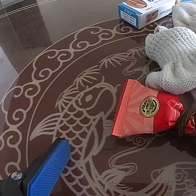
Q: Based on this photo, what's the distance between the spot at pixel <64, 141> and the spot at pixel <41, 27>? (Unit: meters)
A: 0.21 m or so.
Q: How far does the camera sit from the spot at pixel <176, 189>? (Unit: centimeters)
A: I'd estimate 9 cm.
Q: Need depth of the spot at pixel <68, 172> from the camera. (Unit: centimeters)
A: Maybe 12 cm.
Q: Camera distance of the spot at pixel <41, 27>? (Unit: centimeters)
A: Its depth is about 25 cm.
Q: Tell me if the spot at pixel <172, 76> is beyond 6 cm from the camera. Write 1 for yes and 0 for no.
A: 1
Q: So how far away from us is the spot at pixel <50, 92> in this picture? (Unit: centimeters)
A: About 16 cm.
